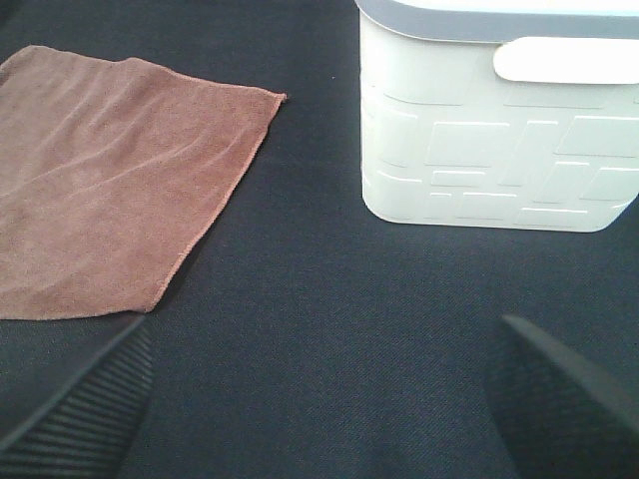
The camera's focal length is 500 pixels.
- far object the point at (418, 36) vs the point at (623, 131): The point at (623, 131).
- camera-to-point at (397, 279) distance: 396mm.
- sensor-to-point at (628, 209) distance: 442mm.
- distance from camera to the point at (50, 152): 477mm.
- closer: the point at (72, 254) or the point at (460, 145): The point at (460, 145).
